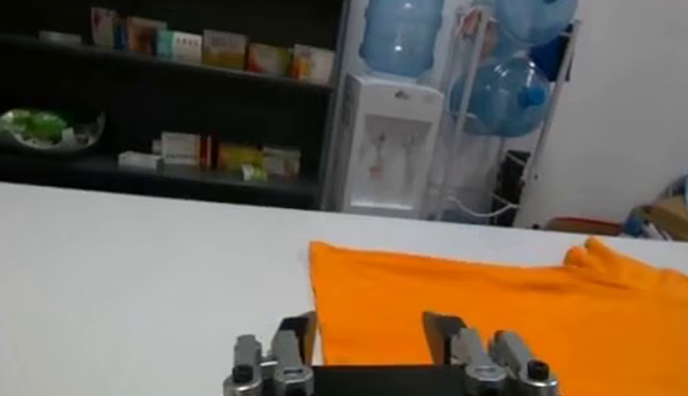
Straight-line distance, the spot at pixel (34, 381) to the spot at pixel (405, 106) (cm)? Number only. 135.4
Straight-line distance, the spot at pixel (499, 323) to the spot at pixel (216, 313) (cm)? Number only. 24.9
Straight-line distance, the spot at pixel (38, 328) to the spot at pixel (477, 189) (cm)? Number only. 195.9
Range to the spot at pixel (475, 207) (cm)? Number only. 210.0
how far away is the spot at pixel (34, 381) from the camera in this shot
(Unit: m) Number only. 0.271
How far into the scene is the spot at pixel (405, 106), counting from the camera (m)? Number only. 1.498
